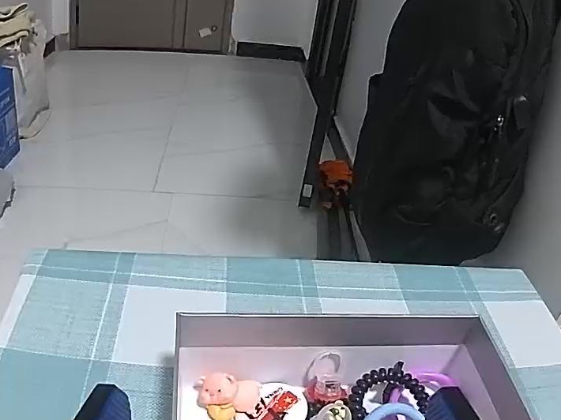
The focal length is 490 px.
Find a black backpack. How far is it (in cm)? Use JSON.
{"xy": [458, 92], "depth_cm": 45.9}
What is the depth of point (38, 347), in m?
0.29
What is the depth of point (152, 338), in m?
0.31
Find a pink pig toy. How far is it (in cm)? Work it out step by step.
Position in the image: (226, 395)
Opposite edges: (198, 404), (259, 384)
Size in the image = sqrt((259 - 198)^2 + (404 - 384)^2) = 64 px
Real size ≈ 3.7 cm
Distance = focal length * real size / size in the image = 490 * 3.7 / 64 = 28.3 cm
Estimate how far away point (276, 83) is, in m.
2.04
